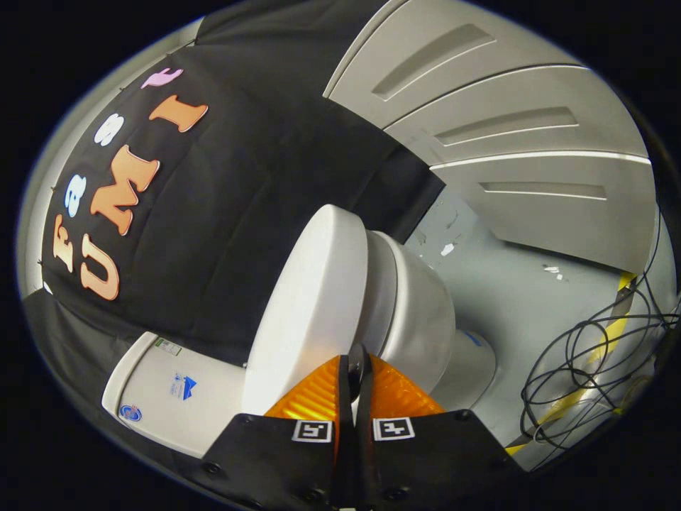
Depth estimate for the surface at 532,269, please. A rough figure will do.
45 centimetres
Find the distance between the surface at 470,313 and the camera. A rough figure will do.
57 centimetres
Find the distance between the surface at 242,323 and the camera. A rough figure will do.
108 centimetres
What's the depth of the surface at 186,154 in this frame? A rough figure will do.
75 centimetres
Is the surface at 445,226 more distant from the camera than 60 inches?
nope
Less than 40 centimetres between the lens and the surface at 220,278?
nope
